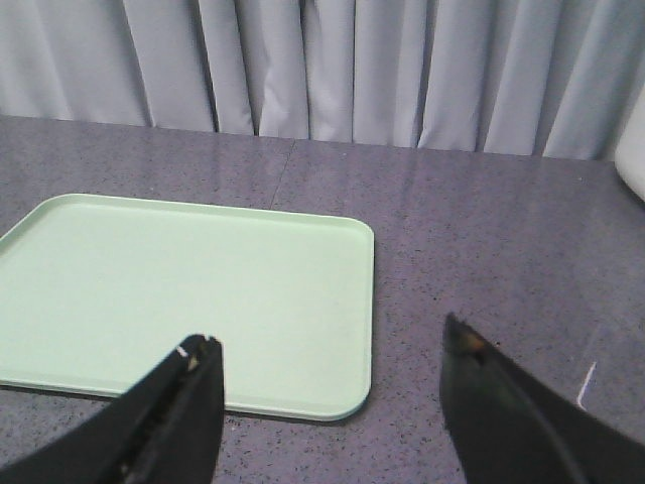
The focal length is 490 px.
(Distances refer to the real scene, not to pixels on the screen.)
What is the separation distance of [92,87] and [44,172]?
0.193 m

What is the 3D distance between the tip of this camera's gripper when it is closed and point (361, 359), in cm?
29.3

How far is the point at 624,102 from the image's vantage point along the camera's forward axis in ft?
2.301

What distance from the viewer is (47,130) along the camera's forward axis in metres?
0.765

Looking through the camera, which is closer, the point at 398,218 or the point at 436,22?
the point at 398,218

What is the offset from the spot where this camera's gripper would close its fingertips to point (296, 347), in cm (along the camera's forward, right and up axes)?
(29.1, -2.2, -6.4)

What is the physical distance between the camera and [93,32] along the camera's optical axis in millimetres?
729

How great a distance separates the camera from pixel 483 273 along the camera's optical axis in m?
0.505

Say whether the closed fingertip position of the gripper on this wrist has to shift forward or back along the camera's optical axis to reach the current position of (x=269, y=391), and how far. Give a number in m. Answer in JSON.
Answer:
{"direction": "forward", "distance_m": 0.254}

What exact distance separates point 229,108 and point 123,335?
17.91 inches

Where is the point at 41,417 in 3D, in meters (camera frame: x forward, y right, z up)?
(0.348, -0.193, -0.130)

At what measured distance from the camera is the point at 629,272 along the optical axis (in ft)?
1.690

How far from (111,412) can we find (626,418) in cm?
39.9

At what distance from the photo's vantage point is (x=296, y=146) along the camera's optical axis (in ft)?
2.483

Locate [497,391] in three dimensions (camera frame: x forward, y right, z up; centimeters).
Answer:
(8.4, 3.0, -2.7)

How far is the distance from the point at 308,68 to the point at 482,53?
245 millimetres

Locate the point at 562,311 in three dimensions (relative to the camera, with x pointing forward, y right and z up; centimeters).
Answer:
(46.2, 22.5, -7.5)

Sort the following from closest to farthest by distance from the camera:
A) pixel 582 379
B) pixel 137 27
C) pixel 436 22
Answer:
pixel 582 379 < pixel 436 22 < pixel 137 27

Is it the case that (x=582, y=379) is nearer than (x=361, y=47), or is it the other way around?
(x=582, y=379)

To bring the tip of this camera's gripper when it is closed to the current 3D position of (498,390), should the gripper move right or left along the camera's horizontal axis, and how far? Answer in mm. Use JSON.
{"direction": "right", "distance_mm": 27}

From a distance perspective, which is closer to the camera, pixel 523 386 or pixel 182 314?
pixel 523 386

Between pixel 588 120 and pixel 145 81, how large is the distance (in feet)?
2.140

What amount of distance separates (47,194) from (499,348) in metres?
0.534

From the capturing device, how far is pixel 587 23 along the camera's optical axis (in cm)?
64.9

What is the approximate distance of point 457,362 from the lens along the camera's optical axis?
10.2cm

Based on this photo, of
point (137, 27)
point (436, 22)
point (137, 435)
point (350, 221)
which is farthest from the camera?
point (137, 27)

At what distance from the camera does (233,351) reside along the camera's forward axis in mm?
402
